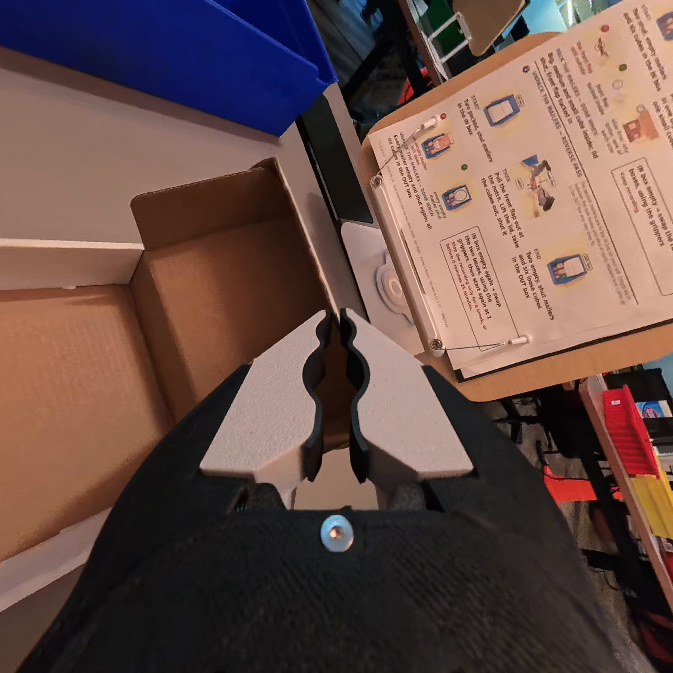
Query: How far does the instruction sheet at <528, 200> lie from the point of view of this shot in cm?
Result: 28.5
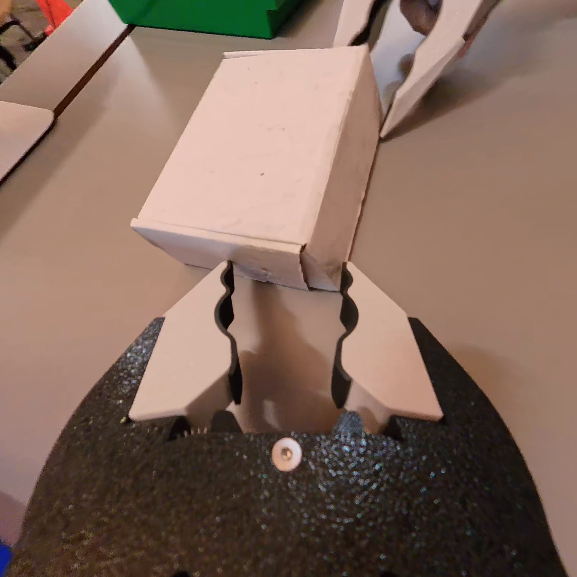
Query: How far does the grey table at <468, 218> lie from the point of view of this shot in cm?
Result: 16.1
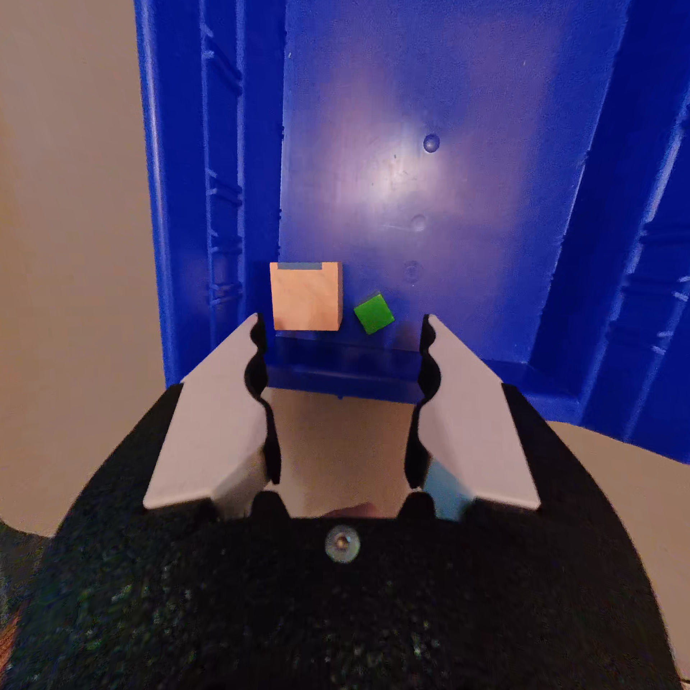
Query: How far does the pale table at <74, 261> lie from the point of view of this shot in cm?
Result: 21.3
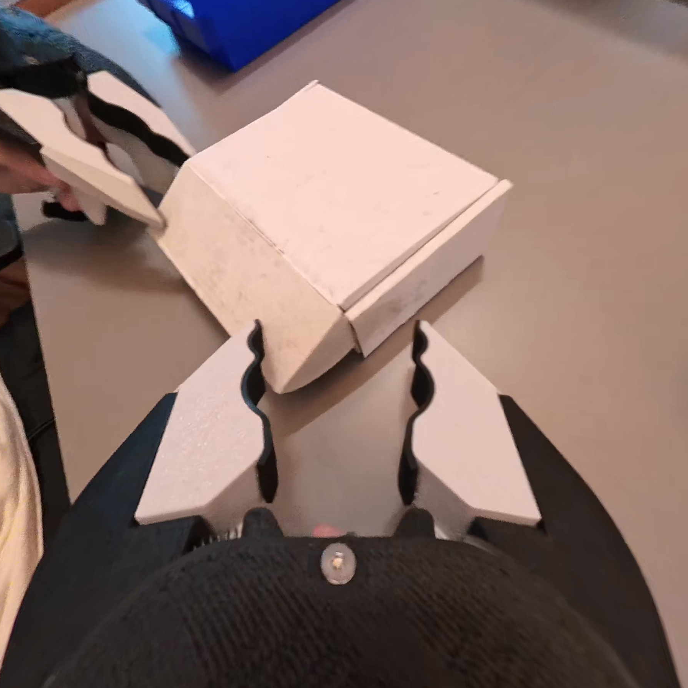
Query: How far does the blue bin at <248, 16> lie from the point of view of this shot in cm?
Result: 30.7
